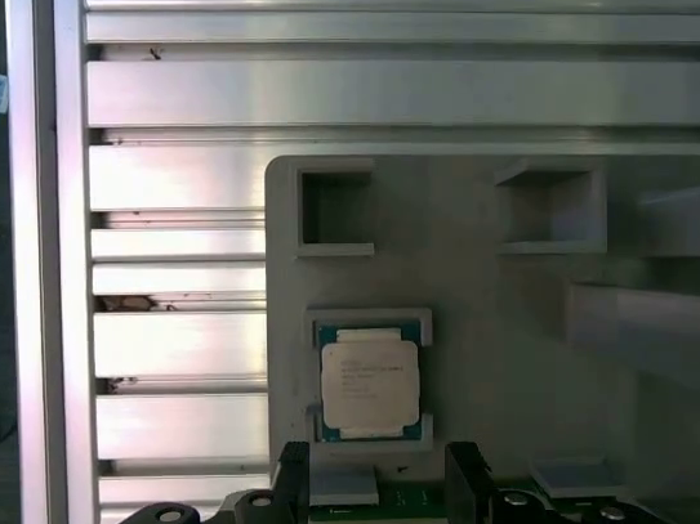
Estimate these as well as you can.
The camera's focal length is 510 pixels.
1. please estimate depth for pixel 258,25
24.3 cm
2. Compute the depth of pixel 668,54 in camera coordinates.
25.0 cm
3. Please identify which of pixel 694,112 and pixel 591,231 is nearest the camera.
pixel 591,231
4. Compute the depth of pixel 682,497 in camera coordinates.
24.7 cm
5. For the log: distance between pixel 258,25 and pixel 591,231?
17.7 cm
6. Pixel 471,45: less than 13 cm from camera? Write 1 for yes and 0 for no.
0
7. How long would a straight line from pixel 668,54 to pixel 694,112 be?
3.1 cm
